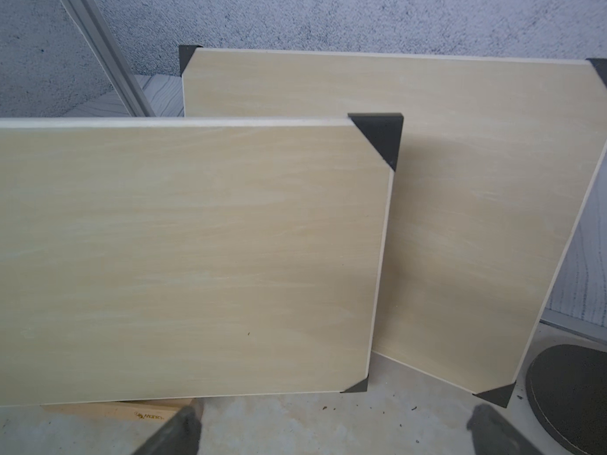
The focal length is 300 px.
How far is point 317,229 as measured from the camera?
7.76 inches

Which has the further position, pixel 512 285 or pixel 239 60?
pixel 239 60

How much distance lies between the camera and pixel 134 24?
1.897 feet

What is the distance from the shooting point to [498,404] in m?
0.291

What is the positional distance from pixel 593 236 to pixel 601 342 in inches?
5.72

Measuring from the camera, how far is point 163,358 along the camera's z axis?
27.8 cm

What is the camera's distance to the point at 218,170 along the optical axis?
0.596 feet

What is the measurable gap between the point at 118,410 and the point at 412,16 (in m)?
0.540

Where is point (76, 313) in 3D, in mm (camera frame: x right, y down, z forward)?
(-174, 63, 249)

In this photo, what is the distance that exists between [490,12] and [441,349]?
0.314 m

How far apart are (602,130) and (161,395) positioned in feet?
1.425

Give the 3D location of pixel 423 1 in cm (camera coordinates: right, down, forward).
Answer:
(12.4, -21.4, 29.7)

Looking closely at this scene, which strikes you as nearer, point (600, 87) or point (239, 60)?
point (600, 87)

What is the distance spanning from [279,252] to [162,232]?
0.251 feet

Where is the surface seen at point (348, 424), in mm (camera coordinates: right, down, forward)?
(55, 220, 339)

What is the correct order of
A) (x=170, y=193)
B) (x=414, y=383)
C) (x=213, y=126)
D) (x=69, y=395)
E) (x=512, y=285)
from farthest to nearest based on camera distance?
(x=414, y=383) > (x=69, y=395) > (x=512, y=285) > (x=170, y=193) > (x=213, y=126)

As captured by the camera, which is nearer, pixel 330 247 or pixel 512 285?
pixel 330 247

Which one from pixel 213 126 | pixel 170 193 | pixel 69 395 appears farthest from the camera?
pixel 69 395

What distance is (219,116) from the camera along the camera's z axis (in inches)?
13.21

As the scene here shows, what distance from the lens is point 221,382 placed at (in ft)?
0.985

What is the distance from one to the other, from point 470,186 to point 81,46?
0.653 meters

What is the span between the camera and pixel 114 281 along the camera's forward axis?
0.232 m

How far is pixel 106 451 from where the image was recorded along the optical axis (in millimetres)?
381
